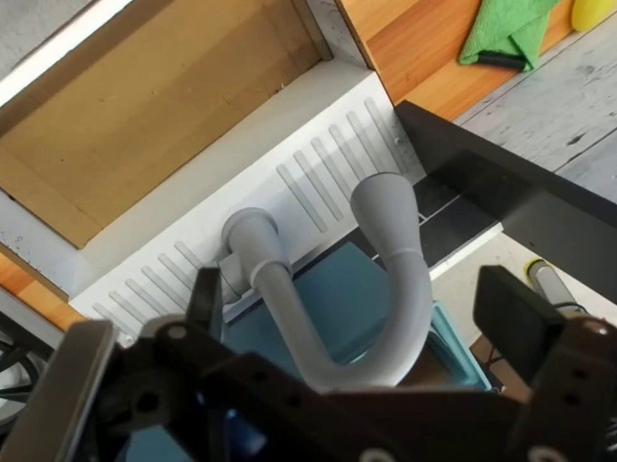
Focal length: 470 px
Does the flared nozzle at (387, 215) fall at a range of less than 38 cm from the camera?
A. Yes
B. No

A. Yes

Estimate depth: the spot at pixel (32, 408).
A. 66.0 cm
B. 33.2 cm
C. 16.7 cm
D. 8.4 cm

D. 8.4 cm

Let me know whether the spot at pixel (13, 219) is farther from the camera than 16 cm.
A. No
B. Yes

B. Yes

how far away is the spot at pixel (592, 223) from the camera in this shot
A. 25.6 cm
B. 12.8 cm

A. 25.6 cm

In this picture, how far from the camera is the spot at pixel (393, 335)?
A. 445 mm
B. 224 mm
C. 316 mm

B. 224 mm

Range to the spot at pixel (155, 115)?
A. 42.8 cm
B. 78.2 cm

A. 42.8 cm

